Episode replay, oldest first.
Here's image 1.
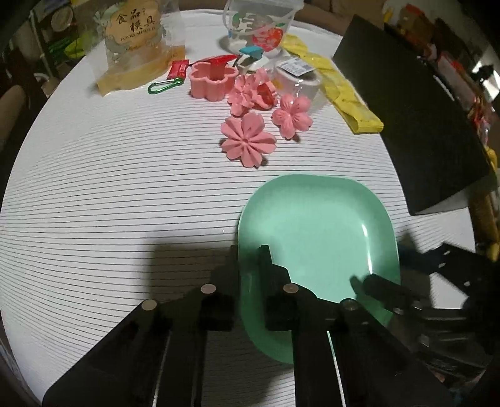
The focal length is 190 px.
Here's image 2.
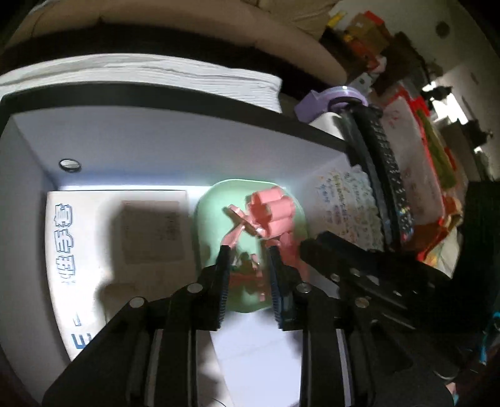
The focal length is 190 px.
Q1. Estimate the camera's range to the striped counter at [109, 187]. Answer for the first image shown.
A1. about 13.0 cm

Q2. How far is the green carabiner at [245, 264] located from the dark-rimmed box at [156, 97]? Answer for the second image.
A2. about 15.3 cm

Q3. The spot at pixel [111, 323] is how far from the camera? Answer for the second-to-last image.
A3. about 9.3 cm

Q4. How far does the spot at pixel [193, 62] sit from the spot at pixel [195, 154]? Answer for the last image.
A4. about 20.7 cm

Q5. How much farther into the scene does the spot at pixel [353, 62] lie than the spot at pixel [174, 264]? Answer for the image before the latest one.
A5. about 10.4 cm

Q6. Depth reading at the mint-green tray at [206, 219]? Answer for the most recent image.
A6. about 16.8 cm

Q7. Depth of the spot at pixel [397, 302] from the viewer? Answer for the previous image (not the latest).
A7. about 8.3 cm

